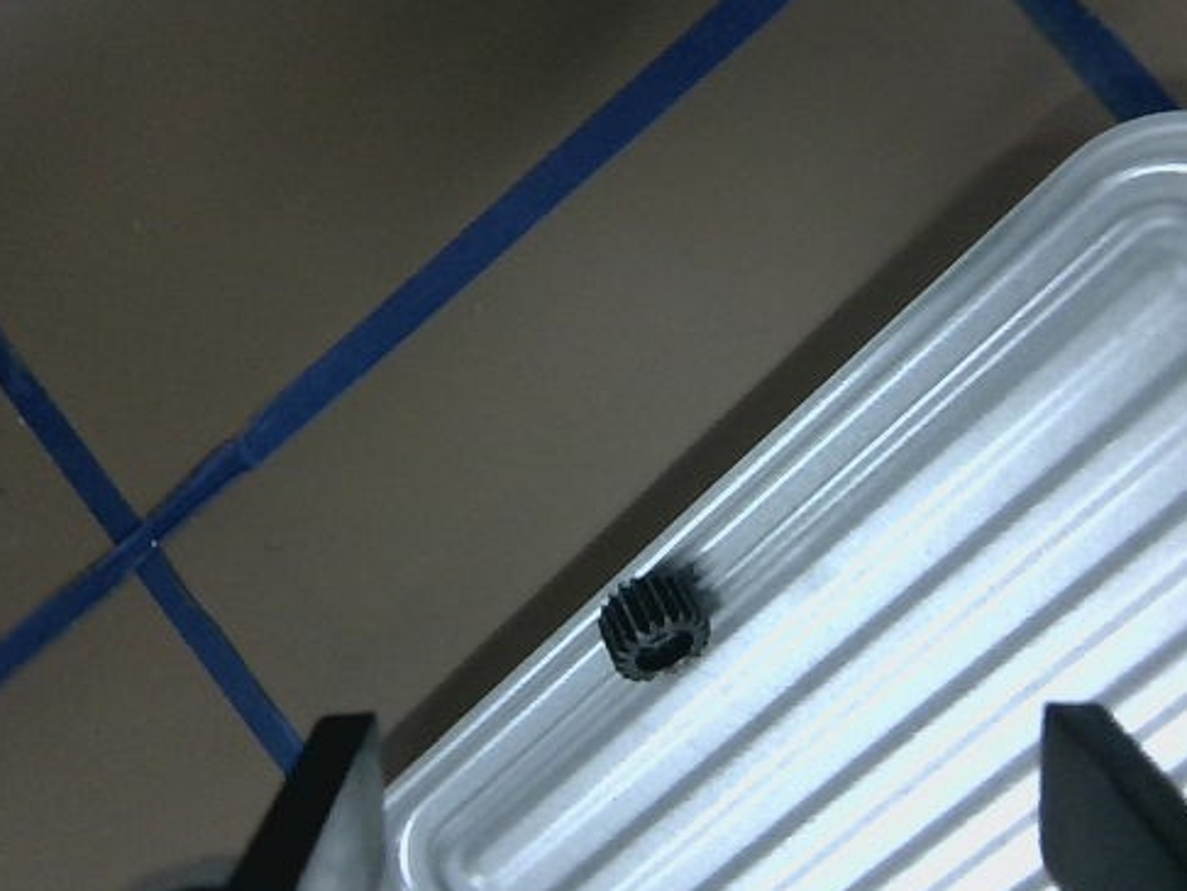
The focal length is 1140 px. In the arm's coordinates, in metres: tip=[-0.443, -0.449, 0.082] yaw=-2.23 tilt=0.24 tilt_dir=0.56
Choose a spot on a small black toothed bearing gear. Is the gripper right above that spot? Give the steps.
Small black toothed bearing gear: at (650, 618)
Going straight down, the gripper lands at: (768, 589)
Gap right in the picture ≈ -0.022 m
Gap up in the picture ≈ -0.002 m
Picture right, in the arm's axes = (cos(yaw), sin(yaw)) = (cos(-2.23), sin(-2.23)) = (-0.612, -0.790)
Picture up, in the arm's axes = (-sin(yaw), cos(yaw)) = (0.790, -0.612)
Move = gap right * picture right + gap up * picture up = -0.022 * (-0.612, -0.790) + (-0.002) * (0.790, -0.612) = (0.012, 0.019) m
New position = tip + move = (-0.443, -0.449) + (0.012, 0.019) = (-0.431, -0.430) m
Length of the move = sqrt(0.012^2 + 0.019^2) = 0.022 m
Lined up (within 0.02 m)? 0.022 >= 0.02, so no
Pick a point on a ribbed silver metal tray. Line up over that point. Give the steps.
Ribbed silver metal tray: at (1100, 477)
Going straight down, the gripper lands at: (768, 589)
Gap right in the picture ≈ 0.065 m
Gap up in the picture ≈ 0.025 m
Picture right, in the arm's axes = (cos(yaw), sin(yaw)) = (cos(-2.23), sin(-2.23)) = (-0.612, -0.790)
Picture up, in the arm's axes = (-sin(yaw), cos(yaw)) = (0.790, -0.612)
Move = gap right * picture right + gap up * picture up = 0.065 * (-0.612, -0.790) + 0.025 * (0.790, -0.612) = (-0.020, -0.067) m
New position = tip + move = (-0.443, -0.449) + (-0.020, -0.067) = (-0.463, -0.516) m
Length of the move = sqrt((-0.020)^2 + (-0.067)^2) = 0.070 m
Lined up before the move (within 0.02 m)? 0.070 >= 0.02, so no
